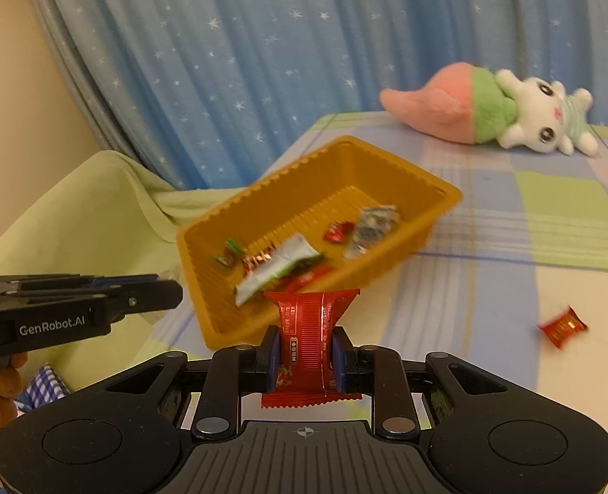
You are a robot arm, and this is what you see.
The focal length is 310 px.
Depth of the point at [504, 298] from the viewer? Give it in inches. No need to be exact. About 10 inches from the camera.
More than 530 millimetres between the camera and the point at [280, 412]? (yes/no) no
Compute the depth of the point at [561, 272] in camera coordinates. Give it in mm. It's about 243 millimetres away.
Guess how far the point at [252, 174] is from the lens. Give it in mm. About 1065 millimetres from the camera.
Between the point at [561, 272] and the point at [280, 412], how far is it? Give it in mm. Around 300 millimetres, point to point.
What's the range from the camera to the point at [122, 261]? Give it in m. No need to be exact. That's 1.09 metres.
